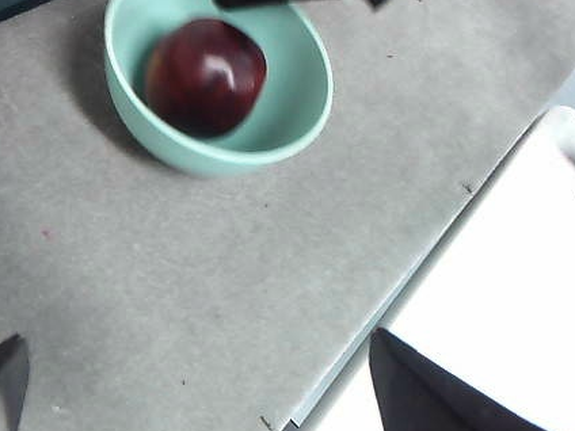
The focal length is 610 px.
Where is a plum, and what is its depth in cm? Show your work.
Pixel: (208, 77)
Opposite edges: (151, 50), (256, 102)
Apparent size = √((256 − 151)² + (102 − 50)²) = 117 px
Real size ≈ 6.1 cm
Distance = focal length × real size / apparent size = 610 × 6.1 / 117 = 31.8 cm
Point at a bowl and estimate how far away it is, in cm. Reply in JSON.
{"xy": [293, 134], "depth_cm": 32.2}
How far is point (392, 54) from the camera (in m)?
0.44
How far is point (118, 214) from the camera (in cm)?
31.6
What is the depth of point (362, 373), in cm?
32.9
